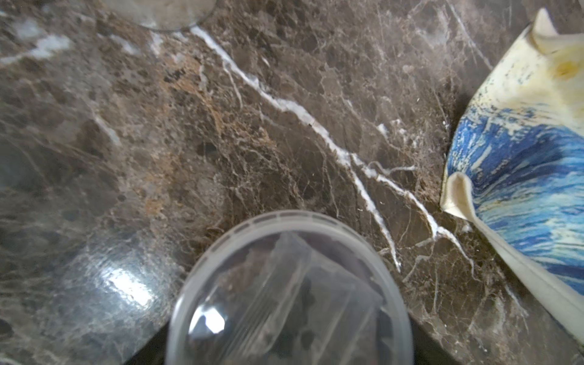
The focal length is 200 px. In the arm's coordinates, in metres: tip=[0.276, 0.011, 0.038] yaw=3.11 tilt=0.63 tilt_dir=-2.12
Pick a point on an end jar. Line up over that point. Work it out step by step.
End jar: at (289, 294)
Where the gripper would land: (273, 275)
Offset right in the image ≈ -0.013 m, ignoring height (the point only appears right of the landing spot because of the viewpoint)
Offset up in the image ≈ 0.018 m, ignoring height (the point only appears below the landing spot because of the viewpoint)
Image right, in the arm's axes = (cos(yaw), sin(yaw)) = (cos(3.11), sin(3.11)) = (-1.000, 0.032)
Image up, in the arm's axes = (-sin(yaw), cos(yaw)) = (-0.032, -1.000)
Move = offset right × image right + offset up × image up = -0.013 × (-1.000, 0.032) + 0.018 × (-0.032, -1.000) = (0.012, -0.018) m
Target = tip + move = (0.276, 0.011) + (0.012, -0.018) = (0.288, -0.007) m
Length of the move = √(0.012² + (-0.018)²) = 0.022 m
Lined up to begin with (within 0.02 m)? 0.022 ≥ 0.02, so no
